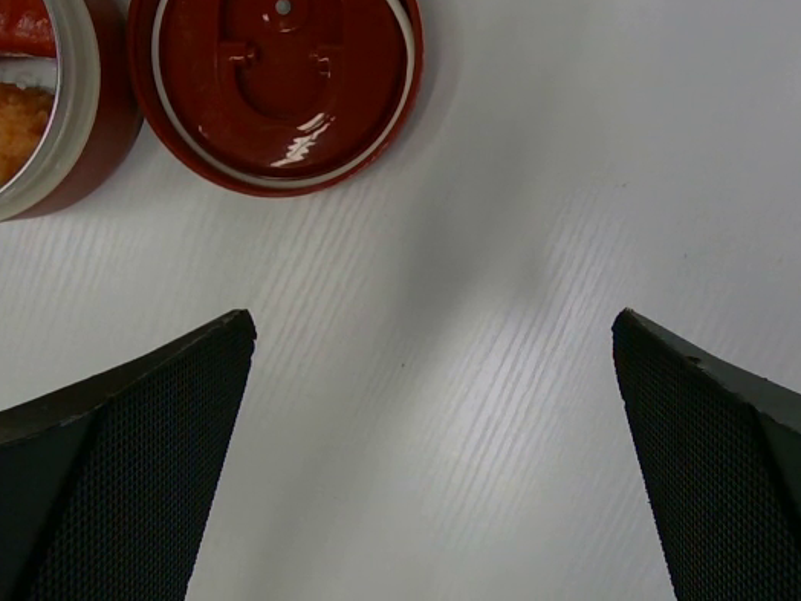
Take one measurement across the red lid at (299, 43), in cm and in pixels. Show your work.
Physical size ~ 11.5 cm
Edges: (130, 43), (421, 43)
Size in pixels = 421 - 130 = 291 px
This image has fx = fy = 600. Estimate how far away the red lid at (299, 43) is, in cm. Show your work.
Distance = focal length * physical size / size in pixels = 600 * 11.5 / 291 = 23.7 cm
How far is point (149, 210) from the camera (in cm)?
25.8
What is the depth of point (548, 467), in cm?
26.4
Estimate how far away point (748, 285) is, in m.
0.253
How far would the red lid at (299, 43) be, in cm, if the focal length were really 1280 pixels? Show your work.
Distance = focal length * physical size / size in pixels = 1280 * 11.5 / 291 = 50.6 cm
